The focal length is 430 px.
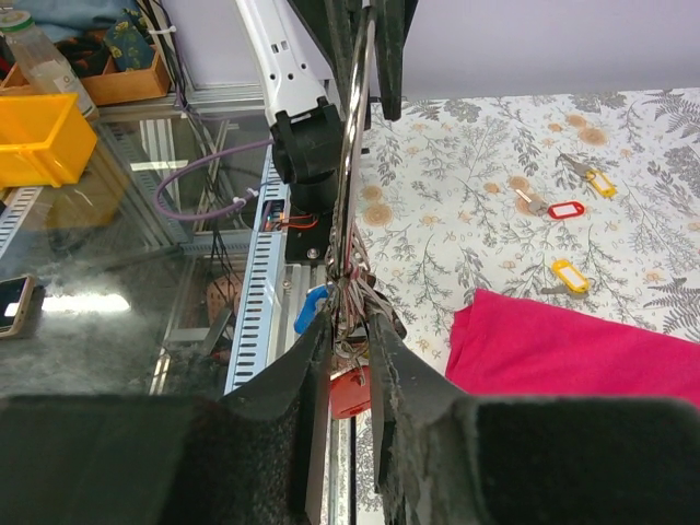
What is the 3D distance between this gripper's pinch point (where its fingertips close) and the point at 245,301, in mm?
374

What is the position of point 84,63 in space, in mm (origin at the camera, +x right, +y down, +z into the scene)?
(-454, -344, 714)

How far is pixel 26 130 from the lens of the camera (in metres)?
0.666

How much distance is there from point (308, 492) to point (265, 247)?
493mm

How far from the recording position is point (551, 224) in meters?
0.540

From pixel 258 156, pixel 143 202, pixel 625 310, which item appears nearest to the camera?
pixel 625 310

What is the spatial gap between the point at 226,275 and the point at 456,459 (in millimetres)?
515

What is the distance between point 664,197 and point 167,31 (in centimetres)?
76.3

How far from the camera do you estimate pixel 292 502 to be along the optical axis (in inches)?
2.57

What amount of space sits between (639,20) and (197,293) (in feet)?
2.565

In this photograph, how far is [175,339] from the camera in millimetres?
477

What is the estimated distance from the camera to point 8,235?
1.913ft

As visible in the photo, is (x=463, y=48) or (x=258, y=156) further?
(x=463, y=48)

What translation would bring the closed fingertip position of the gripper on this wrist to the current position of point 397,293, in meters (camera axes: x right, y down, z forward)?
(0.051, 0.012, 0.345)

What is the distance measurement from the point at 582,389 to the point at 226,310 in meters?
0.380

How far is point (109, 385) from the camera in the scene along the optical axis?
17.67 inches

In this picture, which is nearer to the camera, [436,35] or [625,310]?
[625,310]

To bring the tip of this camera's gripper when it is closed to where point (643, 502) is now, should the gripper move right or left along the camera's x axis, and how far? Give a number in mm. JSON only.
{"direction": "right", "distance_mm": 21}

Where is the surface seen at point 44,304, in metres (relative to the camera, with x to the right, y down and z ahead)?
(-0.375, 0.045, 0.513)

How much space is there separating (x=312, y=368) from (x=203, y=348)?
1.345 ft

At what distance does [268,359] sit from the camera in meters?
0.456

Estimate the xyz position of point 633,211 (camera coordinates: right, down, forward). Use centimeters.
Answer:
(36.0, -7.2, 54.5)

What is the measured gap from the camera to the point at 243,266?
20.88 inches

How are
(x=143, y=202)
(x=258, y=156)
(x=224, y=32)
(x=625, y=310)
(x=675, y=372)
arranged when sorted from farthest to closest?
(x=224, y=32) > (x=258, y=156) > (x=143, y=202) > (x=625, y=310) > (x=675, y=372)

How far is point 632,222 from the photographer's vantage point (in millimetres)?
535

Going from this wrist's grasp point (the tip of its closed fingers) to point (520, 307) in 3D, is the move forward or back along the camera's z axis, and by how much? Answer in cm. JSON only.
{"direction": "forward", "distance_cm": 30.0}

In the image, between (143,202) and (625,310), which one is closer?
(625,310)
